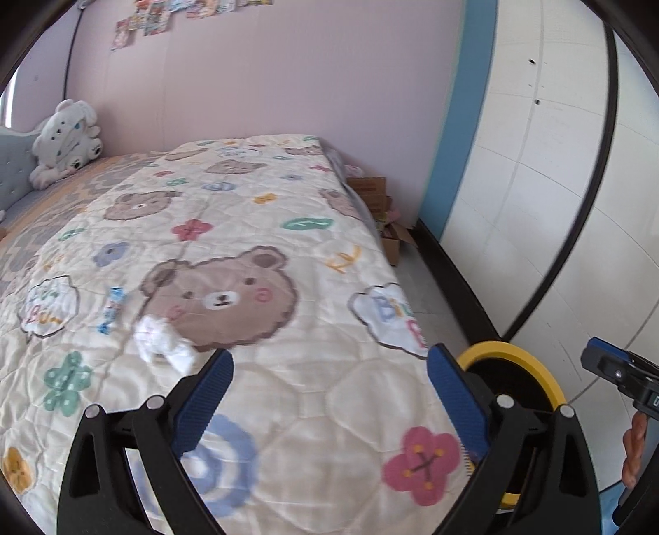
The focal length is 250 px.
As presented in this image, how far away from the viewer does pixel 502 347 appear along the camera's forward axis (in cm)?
34.3

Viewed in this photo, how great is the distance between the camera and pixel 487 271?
38.63 inches

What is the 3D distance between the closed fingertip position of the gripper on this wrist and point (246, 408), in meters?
0.130

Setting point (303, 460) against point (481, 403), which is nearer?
point (481, 403)

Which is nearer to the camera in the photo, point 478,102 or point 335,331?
point 335,331

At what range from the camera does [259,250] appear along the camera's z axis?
40.3 cm

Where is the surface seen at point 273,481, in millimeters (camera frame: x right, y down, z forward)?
(-44, 158, 148)

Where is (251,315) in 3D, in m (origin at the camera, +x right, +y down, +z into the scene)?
(-0.094, 0.043, 0.294)

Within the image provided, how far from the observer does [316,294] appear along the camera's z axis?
1.119ft

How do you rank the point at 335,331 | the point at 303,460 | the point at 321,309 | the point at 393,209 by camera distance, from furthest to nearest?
the point at 393,209
the point at 321,309
the point at 335,331
the point at 303,460

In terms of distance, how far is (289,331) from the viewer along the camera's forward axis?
0.285m

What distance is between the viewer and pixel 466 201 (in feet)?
3.746

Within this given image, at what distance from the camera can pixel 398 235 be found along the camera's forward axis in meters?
1.545

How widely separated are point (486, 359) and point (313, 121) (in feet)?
4.886

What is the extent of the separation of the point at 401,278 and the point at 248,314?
4.058ft

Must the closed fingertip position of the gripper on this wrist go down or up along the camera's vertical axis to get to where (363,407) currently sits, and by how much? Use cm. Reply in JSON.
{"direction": "down", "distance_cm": 8.7}

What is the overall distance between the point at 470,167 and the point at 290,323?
1.275 m

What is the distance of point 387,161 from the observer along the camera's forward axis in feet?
4.845

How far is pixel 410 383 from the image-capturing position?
0.250 metres

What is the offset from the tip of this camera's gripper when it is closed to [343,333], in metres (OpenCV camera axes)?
(0.016, 0.028, 0.163)

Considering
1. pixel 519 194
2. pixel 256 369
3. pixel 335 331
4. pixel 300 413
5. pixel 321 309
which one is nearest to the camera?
pixel 300 413

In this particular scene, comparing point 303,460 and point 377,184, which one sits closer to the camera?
point 303,460

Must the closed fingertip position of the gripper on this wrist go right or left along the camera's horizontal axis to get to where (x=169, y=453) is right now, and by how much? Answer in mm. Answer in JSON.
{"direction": "left", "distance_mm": 41}

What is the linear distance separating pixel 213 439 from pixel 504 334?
3.458ft

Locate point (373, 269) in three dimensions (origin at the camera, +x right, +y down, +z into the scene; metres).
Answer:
(0.072, -0.017, 0.407)

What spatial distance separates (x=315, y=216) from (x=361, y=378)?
37.9 cm

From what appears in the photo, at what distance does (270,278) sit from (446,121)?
1573 millimetres
